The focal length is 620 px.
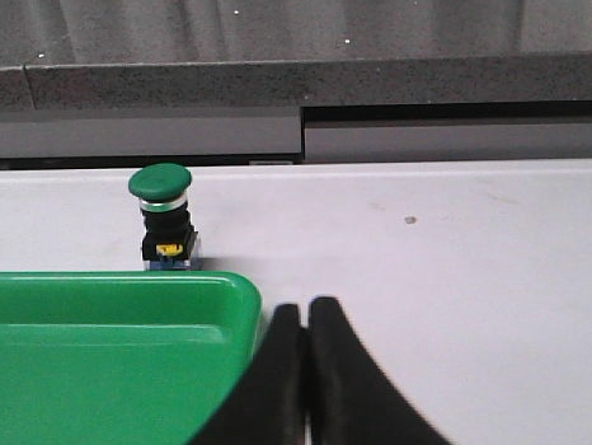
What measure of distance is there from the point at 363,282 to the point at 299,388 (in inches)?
12.86

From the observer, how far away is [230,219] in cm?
48.0

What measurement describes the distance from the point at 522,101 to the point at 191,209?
27.7 centimetres

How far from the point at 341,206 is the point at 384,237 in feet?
0.171

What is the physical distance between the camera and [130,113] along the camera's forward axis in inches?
20.95

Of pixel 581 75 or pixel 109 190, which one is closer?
pixel 581 75

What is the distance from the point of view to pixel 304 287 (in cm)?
40.7

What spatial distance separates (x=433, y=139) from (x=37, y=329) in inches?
13.48

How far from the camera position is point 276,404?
0.080 m

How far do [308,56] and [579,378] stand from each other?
1.005 ft

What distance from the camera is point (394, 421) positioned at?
0.076 m

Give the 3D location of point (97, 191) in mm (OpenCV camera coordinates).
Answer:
(-167, -26, 528)

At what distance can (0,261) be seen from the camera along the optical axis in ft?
1.474

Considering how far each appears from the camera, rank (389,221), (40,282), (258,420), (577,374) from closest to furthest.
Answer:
(258,420) < (577,374) < (40,282) < (389,221)

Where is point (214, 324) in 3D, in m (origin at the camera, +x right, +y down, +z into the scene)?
(-0.049, 0.060, 0.378)

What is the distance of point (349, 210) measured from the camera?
1.586ft

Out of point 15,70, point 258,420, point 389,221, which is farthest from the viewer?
point 15,70

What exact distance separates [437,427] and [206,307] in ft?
0.479

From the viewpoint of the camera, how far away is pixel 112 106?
0.519m

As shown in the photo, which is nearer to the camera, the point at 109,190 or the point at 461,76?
the point at 461,76

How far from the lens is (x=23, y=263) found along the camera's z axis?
445mm

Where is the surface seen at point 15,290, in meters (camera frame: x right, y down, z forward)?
(-0.168, 0.040, 0.384)

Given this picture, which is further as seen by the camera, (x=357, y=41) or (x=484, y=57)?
(x=357, y=41)
